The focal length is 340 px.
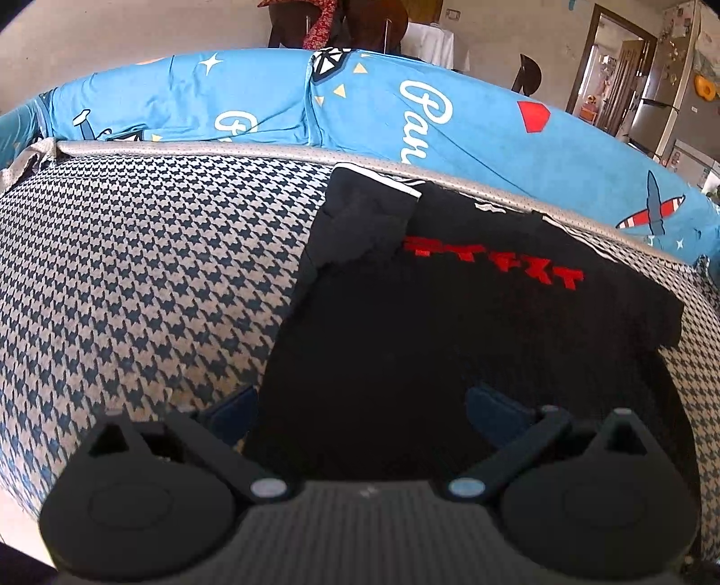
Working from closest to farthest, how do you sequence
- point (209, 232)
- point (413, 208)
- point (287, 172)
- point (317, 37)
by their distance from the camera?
point (209, 232)
point (413, 208)
point (287, 172)
point (317, 37)

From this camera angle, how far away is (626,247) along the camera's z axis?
1.501 ft

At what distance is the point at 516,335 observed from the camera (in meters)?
0.266

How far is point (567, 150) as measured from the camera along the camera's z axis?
42.8 centimetres

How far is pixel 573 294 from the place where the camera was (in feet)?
1.048

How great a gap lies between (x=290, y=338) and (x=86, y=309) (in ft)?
0.659

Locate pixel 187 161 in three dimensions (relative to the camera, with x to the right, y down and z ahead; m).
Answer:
(-0.275, -0.228, 0.423)

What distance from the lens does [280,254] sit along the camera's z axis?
1.017ft

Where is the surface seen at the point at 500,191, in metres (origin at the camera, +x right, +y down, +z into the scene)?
(0.205, -0.185, 0.468)

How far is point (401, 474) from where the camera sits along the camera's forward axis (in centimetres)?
17.7

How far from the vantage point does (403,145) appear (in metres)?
0.456

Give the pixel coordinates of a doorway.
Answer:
(617, 59)

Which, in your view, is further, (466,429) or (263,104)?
(263,104)

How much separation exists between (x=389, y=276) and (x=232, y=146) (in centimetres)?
35.7

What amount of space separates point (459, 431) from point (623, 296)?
0.969 feet

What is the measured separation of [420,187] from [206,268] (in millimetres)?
275

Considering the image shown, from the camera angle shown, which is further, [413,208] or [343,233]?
[413,208]

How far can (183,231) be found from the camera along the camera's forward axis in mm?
314
